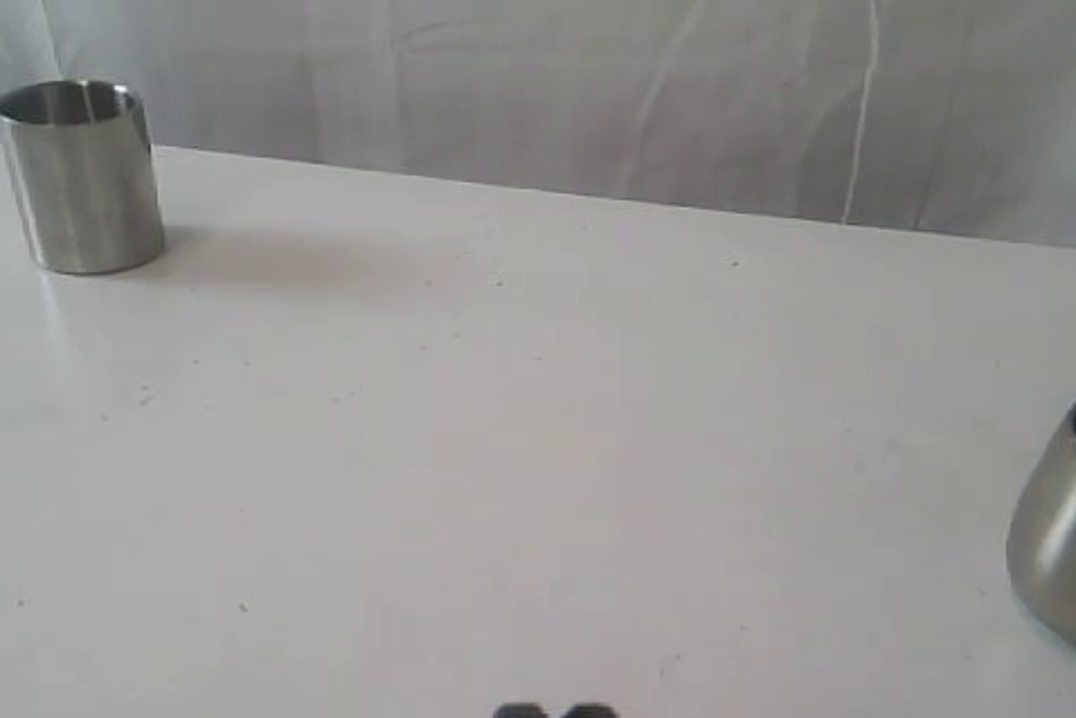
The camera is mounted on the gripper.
Prompt: wondering how long the straight-walled steel cup at (82, 172) is
In millimeters, please. No need to be exact.
Response: 108 mm

